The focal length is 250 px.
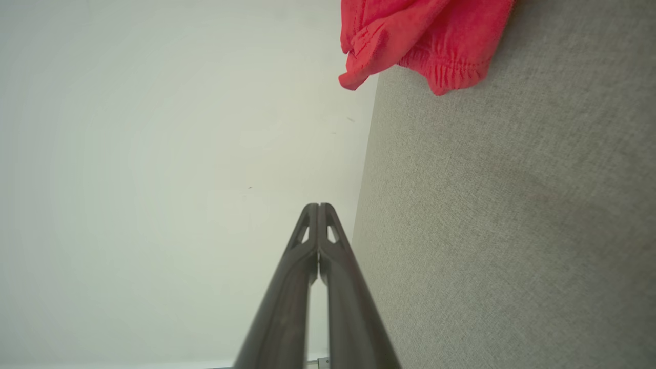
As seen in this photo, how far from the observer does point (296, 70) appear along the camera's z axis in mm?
488

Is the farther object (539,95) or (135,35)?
(135,35)

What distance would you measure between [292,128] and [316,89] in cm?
9.4

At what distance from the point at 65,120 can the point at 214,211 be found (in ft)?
1.112

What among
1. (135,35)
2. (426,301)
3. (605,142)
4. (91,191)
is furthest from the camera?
(91,191)

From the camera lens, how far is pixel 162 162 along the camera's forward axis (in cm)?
53.3

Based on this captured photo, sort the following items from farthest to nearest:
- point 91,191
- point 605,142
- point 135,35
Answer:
point 91,191
point 135,35
point 605,142

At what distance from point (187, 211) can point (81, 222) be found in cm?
25.3

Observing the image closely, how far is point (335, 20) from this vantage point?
1.497 ft

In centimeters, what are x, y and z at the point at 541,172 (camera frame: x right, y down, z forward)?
(10.5, -0.5, 11.9)

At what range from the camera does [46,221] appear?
56.3 cm

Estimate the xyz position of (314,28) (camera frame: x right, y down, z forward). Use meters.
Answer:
(-0.021, -0.285, 0.459)

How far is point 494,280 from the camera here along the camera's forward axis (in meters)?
0.147

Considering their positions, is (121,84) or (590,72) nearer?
(590,72)

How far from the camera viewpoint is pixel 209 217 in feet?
1.999

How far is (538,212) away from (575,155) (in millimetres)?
31

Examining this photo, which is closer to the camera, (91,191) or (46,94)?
(46,94)

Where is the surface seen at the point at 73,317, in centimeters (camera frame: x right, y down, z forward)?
(-75.9, 40.2, 71.2)

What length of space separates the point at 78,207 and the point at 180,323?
0.459m

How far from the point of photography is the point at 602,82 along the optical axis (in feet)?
0.305

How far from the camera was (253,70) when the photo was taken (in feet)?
1.567

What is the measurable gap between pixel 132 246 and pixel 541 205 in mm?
791

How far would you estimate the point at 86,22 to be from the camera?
40.1 cm
